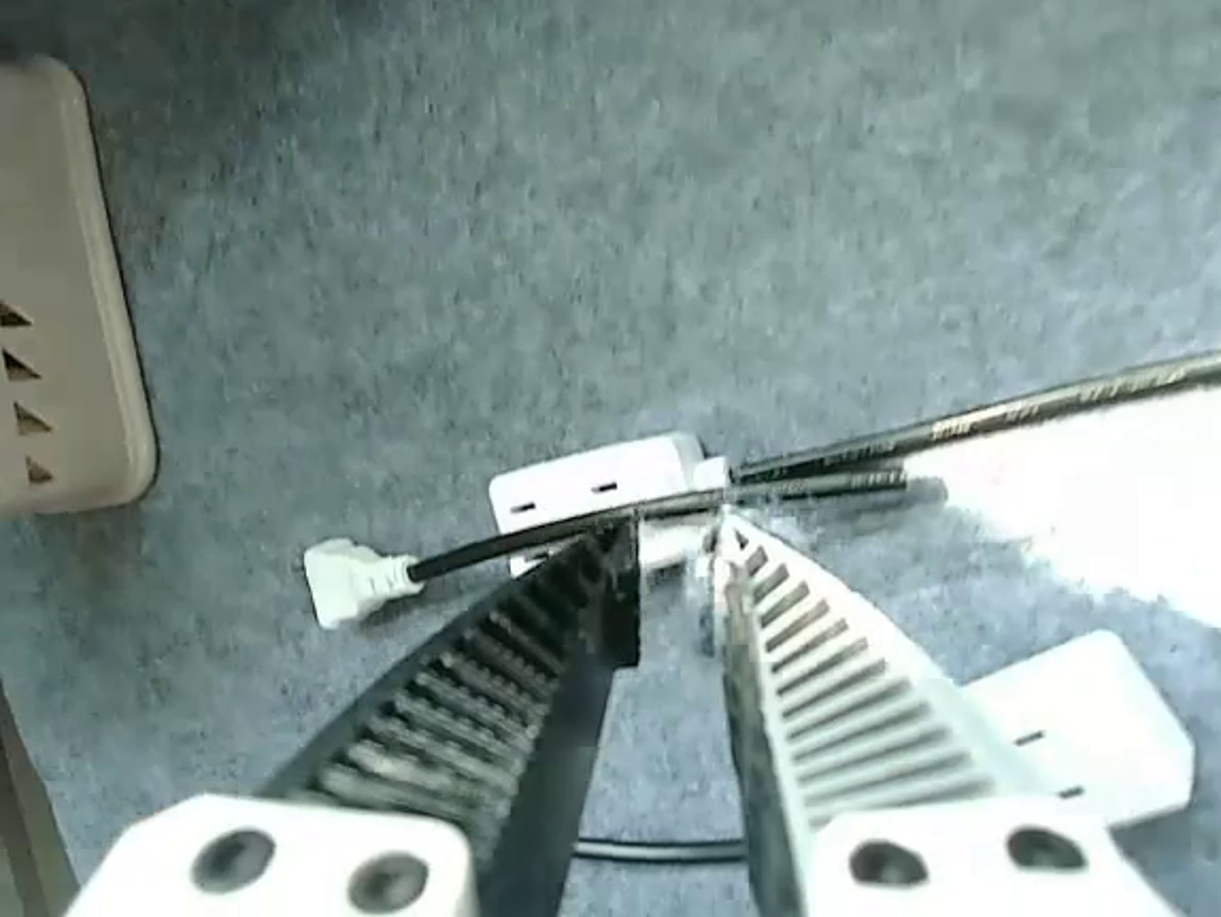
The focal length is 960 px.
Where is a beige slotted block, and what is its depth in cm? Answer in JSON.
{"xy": [64, 303], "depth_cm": 28.0}
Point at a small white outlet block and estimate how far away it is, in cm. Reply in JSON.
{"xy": [600, 486], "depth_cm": 21.2}
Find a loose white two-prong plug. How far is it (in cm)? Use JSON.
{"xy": [343, 581], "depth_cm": 24.9}
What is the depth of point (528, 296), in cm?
23.4
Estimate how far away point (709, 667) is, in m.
0.231
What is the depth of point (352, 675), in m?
0.275
